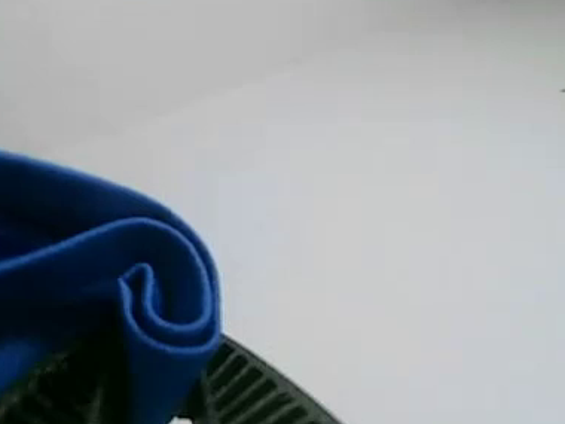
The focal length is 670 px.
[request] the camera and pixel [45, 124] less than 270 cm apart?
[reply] yes
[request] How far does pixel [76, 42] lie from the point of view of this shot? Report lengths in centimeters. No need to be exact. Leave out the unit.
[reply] 133
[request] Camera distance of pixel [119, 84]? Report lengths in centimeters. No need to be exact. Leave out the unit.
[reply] 138
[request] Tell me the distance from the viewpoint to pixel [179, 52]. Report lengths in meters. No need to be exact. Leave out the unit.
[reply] 1.39
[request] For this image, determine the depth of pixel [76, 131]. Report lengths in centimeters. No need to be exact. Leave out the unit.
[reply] 140
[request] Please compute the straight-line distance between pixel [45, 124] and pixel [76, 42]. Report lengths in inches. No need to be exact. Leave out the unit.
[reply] 7
